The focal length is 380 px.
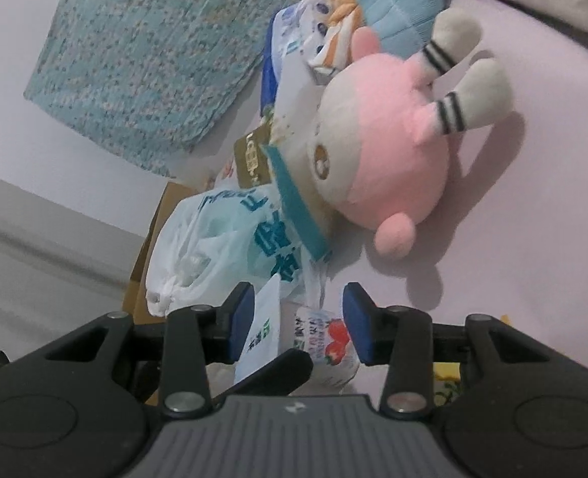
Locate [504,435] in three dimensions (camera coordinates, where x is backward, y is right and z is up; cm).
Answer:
(-4.7, 3.3, -3.2)

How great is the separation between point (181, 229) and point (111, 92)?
188.5 centimetres

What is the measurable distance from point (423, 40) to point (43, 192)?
6.255 ft

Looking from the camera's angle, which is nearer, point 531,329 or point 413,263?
point 531,329

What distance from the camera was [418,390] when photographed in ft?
0.20

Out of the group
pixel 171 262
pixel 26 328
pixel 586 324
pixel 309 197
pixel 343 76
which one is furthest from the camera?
pixel 26 328

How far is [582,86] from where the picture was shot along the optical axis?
4.70 inches

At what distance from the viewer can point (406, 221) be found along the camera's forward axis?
16.7cm

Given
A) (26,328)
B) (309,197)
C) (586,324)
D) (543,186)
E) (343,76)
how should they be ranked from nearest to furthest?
(586,324) < (543,186) < (343,76) < (309,197) < (26,328)

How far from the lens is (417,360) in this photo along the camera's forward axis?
0.07m

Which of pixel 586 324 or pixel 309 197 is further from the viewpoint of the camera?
pixel 309 197

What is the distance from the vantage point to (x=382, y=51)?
0.22m

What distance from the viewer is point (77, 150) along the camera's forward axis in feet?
6.28

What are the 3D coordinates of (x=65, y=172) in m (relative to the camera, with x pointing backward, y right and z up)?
(-1.751, -1.231, 0.336)

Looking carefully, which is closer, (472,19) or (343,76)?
(472,19)

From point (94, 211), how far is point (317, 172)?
178.1cm

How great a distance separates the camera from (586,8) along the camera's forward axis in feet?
0.36

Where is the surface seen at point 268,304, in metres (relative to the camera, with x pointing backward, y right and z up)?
(-0.227, -0.015, -0.040)

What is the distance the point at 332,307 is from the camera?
265 mm

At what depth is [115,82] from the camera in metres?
1.77

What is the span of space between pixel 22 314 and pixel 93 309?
0.37 metres

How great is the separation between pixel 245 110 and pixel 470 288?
1.97m

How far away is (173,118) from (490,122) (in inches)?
80.20
